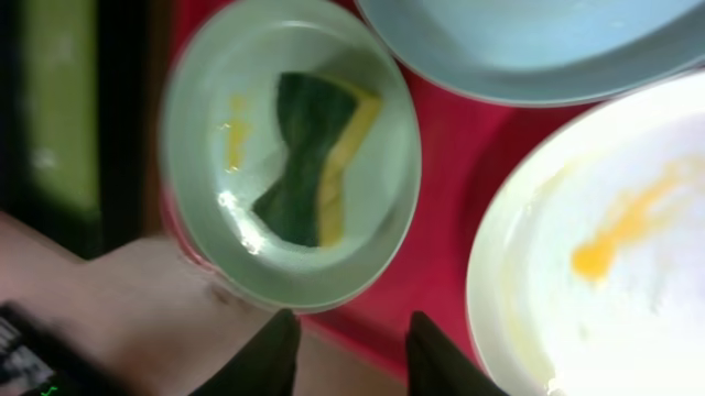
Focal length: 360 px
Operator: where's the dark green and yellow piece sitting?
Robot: It's lying in the pale green dish, to the left of the white one.
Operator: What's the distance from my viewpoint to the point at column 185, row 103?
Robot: 25.0 cm from the camera.
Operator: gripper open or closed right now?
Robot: open, fingers apart
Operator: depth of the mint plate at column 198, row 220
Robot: 25.9 cm.
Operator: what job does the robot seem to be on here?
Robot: Looks like it's cleaning stained dishes with a sponge.
